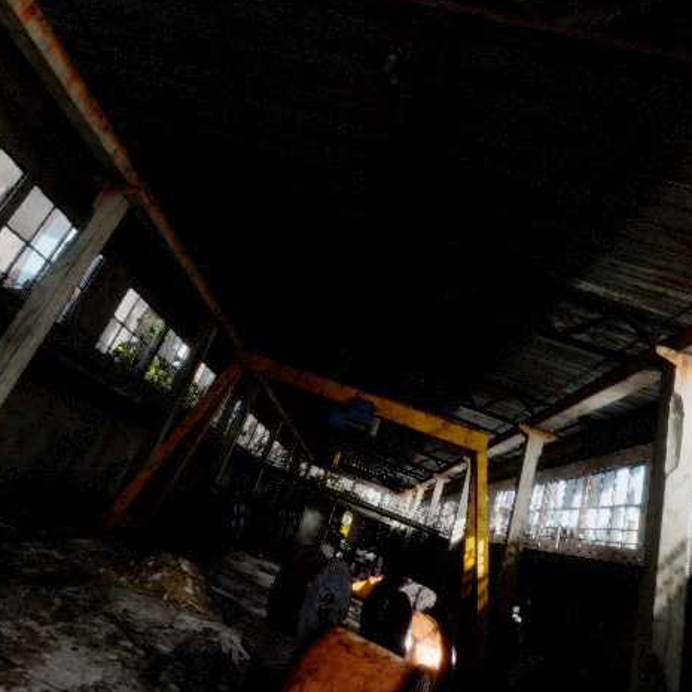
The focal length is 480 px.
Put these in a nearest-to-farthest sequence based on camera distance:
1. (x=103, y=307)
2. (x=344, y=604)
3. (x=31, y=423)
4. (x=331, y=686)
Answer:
(x=331, y=686) < (x=344, y=604) < (x=31, y=423) < (x=103, y=307)

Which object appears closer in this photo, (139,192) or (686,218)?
(686,218)

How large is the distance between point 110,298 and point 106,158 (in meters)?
7.46

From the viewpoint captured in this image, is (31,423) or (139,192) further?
(31,423)

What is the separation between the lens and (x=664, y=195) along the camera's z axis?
8083 mm

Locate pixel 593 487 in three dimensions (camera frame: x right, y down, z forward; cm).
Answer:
(920, 518, 1835)

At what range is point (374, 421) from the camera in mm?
16449

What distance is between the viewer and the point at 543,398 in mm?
18667

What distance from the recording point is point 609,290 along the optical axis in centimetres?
1107

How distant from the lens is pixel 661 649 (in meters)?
7.58

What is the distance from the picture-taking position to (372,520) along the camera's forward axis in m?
62.0

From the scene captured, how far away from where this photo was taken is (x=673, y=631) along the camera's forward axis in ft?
25.1

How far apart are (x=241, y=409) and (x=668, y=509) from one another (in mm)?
21023

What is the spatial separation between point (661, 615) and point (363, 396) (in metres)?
10.5

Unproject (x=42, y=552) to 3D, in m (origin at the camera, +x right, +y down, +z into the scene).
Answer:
(-6.65, 4.46, 10.69)

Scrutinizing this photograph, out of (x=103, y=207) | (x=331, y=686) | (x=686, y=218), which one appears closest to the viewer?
(x=331, y=686)

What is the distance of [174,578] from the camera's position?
37.4ft

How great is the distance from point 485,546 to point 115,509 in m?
11.1

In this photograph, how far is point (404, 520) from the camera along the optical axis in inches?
1021

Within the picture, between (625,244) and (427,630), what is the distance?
830cm

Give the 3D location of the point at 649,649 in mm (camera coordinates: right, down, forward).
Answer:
(4556, 4520, 7585)

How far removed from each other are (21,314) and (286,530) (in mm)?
33150

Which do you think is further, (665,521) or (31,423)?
(31,423)
